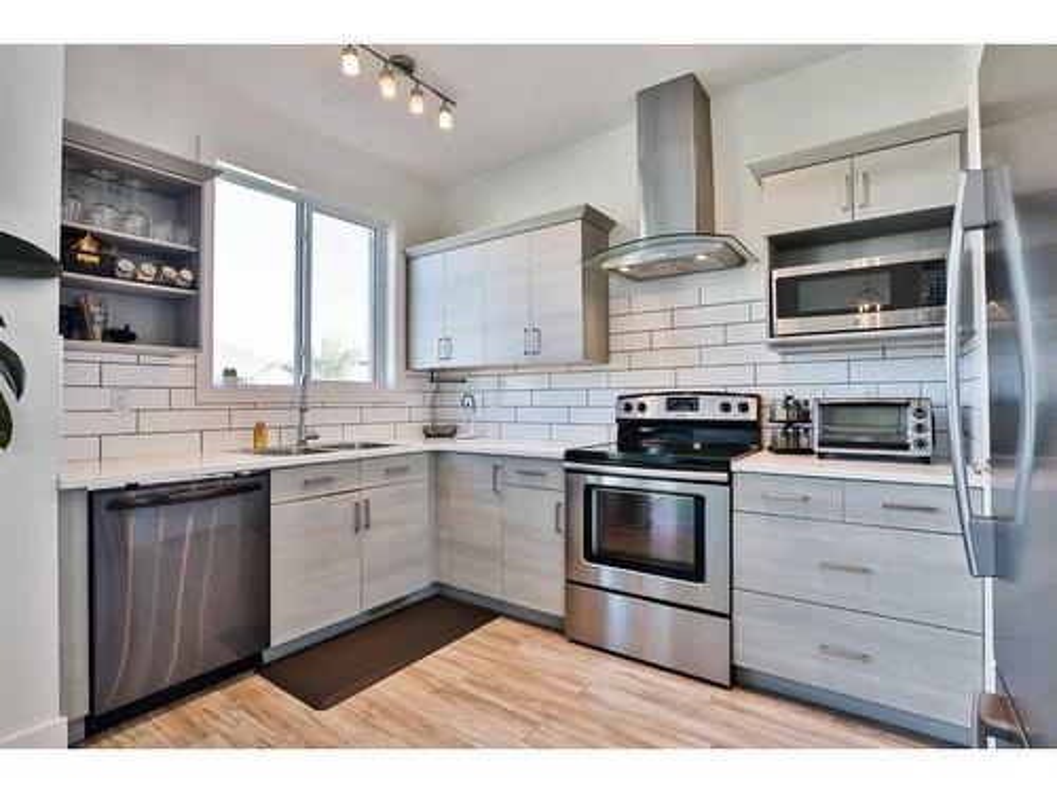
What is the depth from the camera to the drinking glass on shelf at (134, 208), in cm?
227.3
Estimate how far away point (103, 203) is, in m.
2.19
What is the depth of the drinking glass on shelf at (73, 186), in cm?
212.5
